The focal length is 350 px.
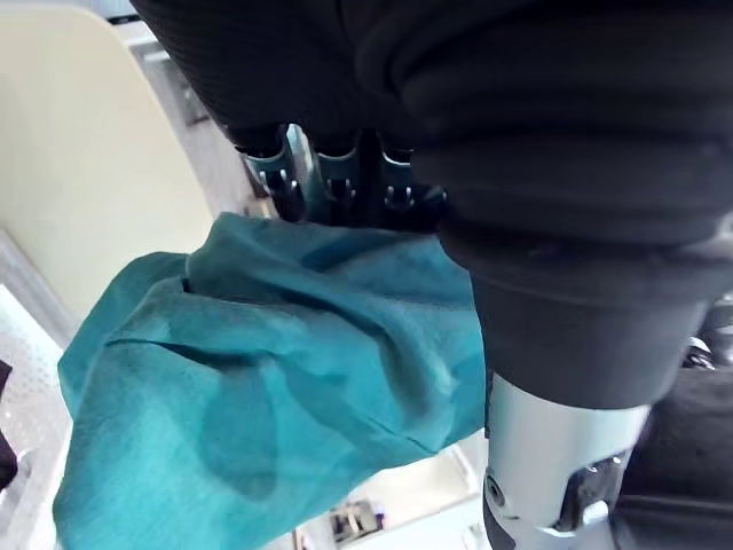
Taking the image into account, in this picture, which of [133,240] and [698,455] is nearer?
[698,455]

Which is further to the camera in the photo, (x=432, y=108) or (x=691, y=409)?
(x=691, y=409)

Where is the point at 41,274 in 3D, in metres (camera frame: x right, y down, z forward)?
(-0.364, -0.014, 0.373)

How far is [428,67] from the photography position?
0.061 metres

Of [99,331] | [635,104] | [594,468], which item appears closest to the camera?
[635,104]

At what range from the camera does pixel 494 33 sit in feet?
0.172

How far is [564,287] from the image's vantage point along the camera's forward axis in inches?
2.37

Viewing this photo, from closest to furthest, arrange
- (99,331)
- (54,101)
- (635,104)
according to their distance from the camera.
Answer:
(635,104) → (99,331) → (54,101)

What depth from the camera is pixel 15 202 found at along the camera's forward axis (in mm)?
333

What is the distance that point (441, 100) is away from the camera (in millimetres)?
62

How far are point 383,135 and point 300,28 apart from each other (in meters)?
0.035

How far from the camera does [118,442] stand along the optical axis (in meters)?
0.091

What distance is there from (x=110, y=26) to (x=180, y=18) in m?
0.383

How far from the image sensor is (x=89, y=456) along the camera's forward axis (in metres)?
0.090

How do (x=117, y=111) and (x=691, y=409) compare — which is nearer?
(x=691, y=409)

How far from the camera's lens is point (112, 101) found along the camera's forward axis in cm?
34.6

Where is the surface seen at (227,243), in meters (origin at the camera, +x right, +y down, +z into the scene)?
(-0.052, -0.015, 0.119)

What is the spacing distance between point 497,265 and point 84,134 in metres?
0.441

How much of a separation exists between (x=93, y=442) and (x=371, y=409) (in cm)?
7.5

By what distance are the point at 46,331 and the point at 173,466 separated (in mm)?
421

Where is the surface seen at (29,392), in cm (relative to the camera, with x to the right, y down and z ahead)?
(-36.3, 10.9, 35.7)

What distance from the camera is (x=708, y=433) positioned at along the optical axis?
0.108 metres

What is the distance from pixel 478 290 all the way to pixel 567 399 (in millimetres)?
32
